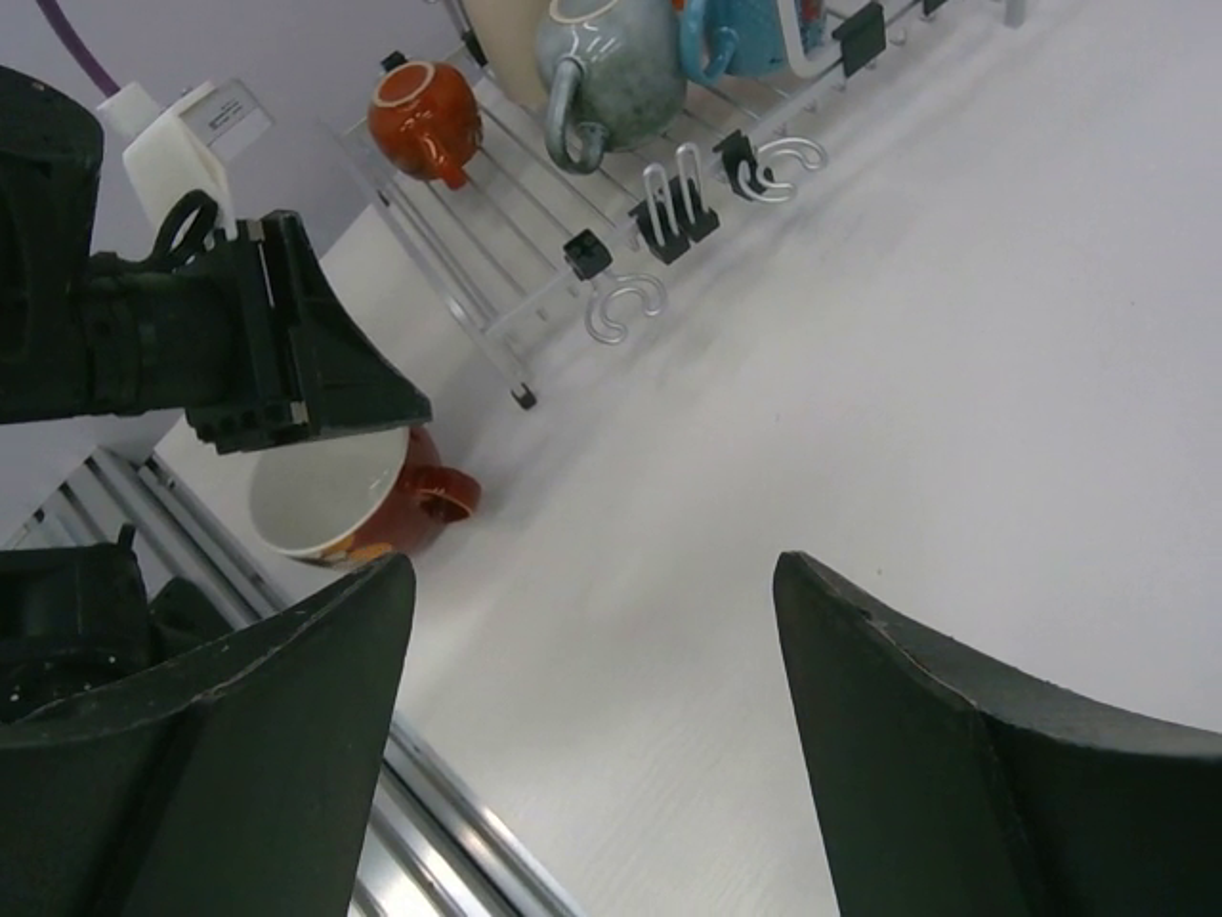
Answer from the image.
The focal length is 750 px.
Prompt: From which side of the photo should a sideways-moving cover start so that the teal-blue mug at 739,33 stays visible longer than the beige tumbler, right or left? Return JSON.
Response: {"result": "left"}

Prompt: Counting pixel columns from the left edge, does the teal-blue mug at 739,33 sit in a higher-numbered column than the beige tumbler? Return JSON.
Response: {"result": "yes"}

